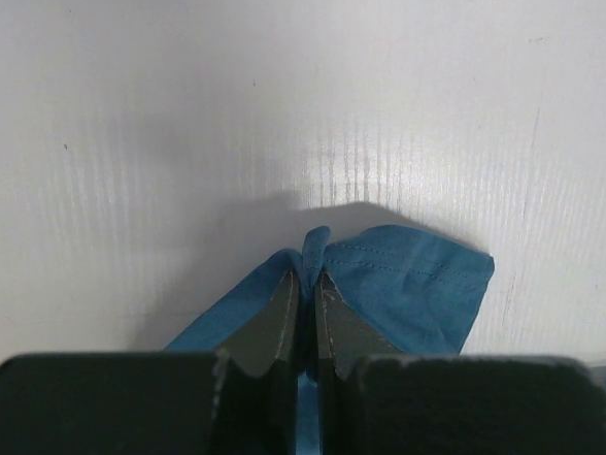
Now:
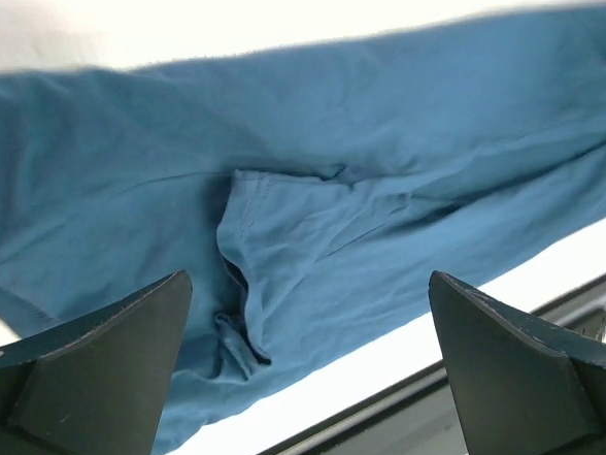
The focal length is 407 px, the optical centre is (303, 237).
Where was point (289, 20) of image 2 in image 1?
out of view
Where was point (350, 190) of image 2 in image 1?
out of view
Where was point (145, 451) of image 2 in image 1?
on the gripper
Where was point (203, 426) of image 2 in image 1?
out of view
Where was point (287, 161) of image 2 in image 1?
out of view
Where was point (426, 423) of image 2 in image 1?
out of view
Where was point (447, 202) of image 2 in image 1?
out of view
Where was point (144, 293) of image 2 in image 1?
on the gripper
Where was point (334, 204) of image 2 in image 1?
out of view
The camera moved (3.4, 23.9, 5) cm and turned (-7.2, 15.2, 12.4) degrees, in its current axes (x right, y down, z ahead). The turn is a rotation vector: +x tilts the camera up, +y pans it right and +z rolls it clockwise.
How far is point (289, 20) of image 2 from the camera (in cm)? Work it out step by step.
Match in image 1: out of view, so can't triangulate
Estimated depth ≈ 21.3 cm
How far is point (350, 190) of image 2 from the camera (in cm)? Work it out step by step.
Match in image 1: out of view, so can't triangulate
Estimated depth ≈ 26.4 cm
